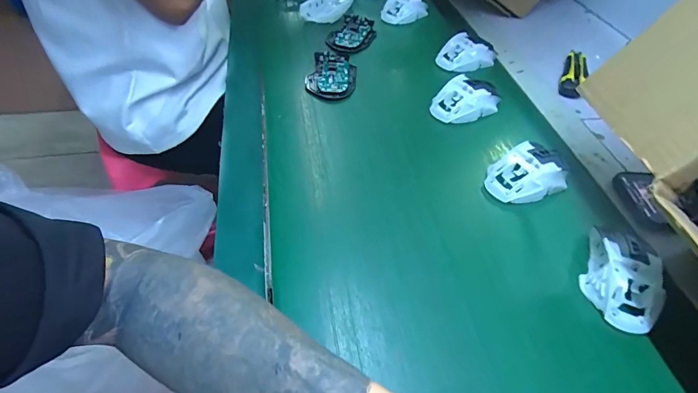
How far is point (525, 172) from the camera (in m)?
0.442
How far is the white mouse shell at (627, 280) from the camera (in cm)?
36.6
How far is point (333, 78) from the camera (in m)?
0.581
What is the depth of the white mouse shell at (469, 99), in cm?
54.8
